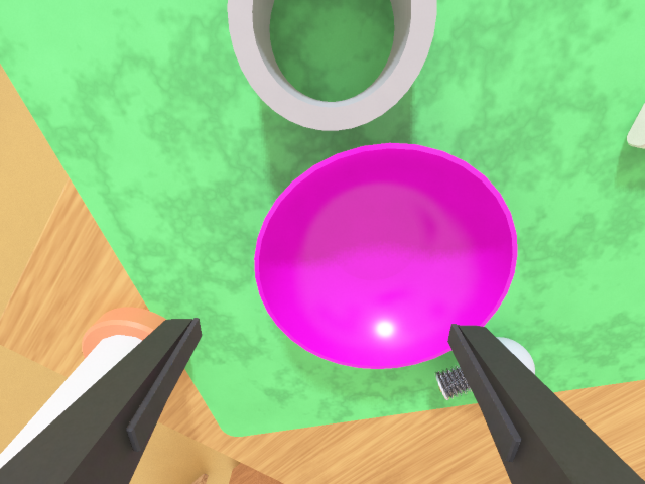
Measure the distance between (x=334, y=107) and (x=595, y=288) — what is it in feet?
0.880

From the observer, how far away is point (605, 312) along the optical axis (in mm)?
286

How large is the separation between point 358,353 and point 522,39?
0.777ft

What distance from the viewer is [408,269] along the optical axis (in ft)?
0.878

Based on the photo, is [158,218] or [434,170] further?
[158,218]

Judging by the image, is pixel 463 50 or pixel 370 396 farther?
pixel 370 396

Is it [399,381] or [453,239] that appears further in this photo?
[399,381]

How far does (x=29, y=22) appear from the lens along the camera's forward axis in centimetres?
20.3

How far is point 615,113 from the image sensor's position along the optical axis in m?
0.216

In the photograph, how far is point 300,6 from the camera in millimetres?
195

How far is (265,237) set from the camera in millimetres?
210

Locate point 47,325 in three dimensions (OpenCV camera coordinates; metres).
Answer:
(-0.260, 0.079, 0.312)

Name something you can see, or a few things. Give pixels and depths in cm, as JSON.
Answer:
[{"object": "bowl", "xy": [385, 255], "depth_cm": 26.3}]

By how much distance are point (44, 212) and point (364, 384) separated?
143.9cm

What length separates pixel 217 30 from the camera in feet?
0.662

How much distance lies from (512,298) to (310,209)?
0.630 feet

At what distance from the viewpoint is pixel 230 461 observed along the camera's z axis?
1.906 meters

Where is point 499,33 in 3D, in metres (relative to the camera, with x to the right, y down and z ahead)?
(0.107, -0.125, 0.198)
